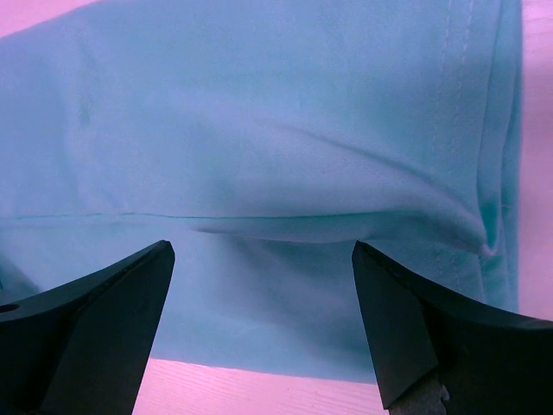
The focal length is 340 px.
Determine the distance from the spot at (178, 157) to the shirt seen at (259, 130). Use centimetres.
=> The distance is about 5.0 centimetres.
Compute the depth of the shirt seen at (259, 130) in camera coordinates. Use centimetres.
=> It's roughly 15.5 centimetres from the lens.
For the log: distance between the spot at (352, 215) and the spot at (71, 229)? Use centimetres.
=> They're about 19.3 centimetres apart.
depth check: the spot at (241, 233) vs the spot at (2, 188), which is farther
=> The spot at (2, 188).
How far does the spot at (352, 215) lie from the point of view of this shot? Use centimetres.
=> I'd estimate 15.4 centimetres.
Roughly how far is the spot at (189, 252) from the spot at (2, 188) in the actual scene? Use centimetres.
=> The distance is about 16.0 centimetres.
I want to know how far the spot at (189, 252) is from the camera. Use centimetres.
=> It's 19.9 centimetres away.
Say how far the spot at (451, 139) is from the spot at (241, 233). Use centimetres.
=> 10.8 centimetres or so.
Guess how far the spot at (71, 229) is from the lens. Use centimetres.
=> The spot at (71, 229) sits about 23.1 centimetres away.
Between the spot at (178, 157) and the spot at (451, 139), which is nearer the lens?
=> The spot at (451, 139) is nearer the lens.
